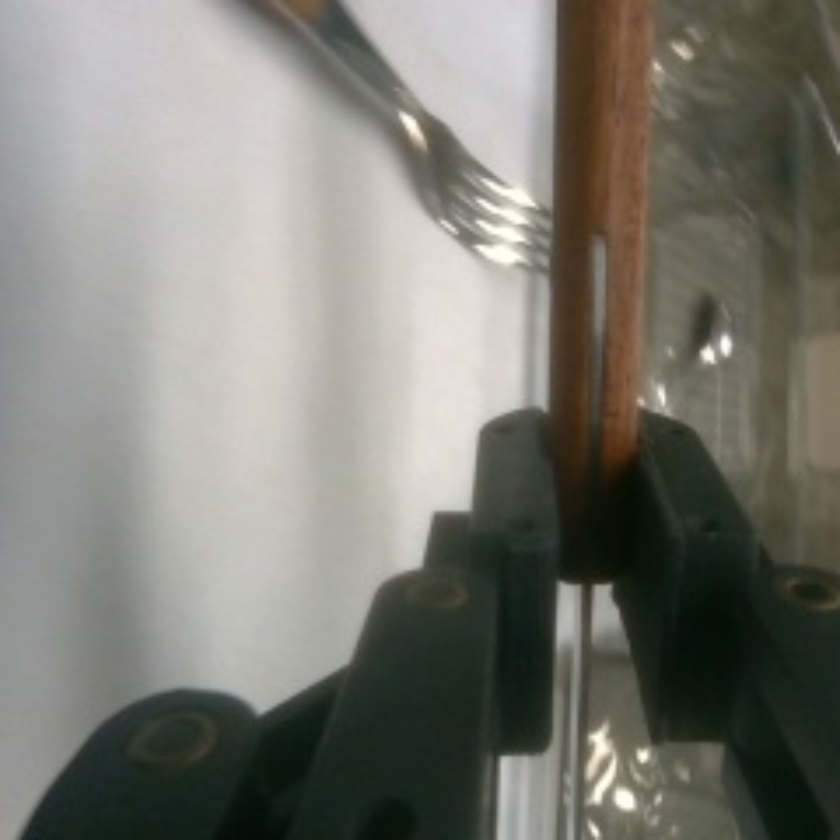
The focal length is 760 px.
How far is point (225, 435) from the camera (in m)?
0.14
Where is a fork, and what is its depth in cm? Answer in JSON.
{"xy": [484, 211], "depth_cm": 21.3}
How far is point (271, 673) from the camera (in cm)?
15.0
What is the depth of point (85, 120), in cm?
11.7
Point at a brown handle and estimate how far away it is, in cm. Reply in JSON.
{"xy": [600, 295], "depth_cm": 8.6}
